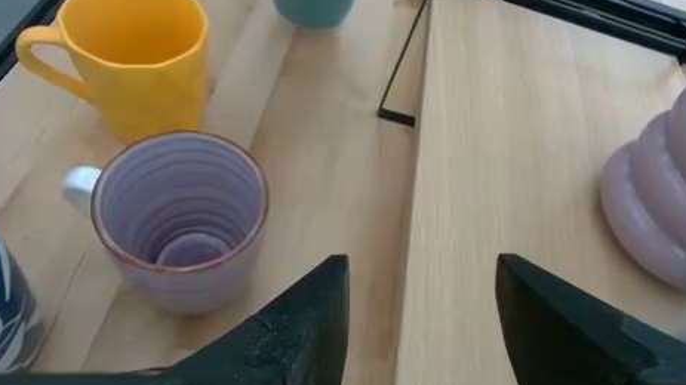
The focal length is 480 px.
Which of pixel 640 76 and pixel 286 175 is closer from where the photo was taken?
pixel 640 76

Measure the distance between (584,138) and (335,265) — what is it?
9.02 inches

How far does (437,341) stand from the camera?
0.190 metres

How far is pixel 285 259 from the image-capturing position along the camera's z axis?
0.356 metres

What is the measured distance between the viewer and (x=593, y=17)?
595mm

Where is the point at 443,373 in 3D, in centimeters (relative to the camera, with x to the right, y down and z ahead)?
(3.9, 7.0, 18.3)

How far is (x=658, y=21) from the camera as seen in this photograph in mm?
625

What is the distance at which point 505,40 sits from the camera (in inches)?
12.12

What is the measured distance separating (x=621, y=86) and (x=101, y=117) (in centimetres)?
38.2

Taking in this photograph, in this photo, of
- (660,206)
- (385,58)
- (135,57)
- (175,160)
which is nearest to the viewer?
(660,206)

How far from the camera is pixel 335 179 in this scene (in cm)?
40.1

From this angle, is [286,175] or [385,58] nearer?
[286,175]

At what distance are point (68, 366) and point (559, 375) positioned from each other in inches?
11.93

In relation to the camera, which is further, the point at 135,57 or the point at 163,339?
the point at 135,57

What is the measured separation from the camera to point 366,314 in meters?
0.345

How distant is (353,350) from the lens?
33.0 centimetres

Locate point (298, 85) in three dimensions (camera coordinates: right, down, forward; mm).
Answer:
(-40, -98, 449)

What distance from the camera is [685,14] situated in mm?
638

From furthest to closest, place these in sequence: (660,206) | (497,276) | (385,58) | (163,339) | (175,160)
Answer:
1. (385,58)
2. (163,339)
3. (175,160)
4. (660,206)
5. (497,276)

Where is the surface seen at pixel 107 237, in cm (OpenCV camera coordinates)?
(-10.9, 2.1, 23.4)

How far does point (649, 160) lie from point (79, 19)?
0.342m

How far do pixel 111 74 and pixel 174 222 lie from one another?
0.098 meters

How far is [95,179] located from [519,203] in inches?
8.74
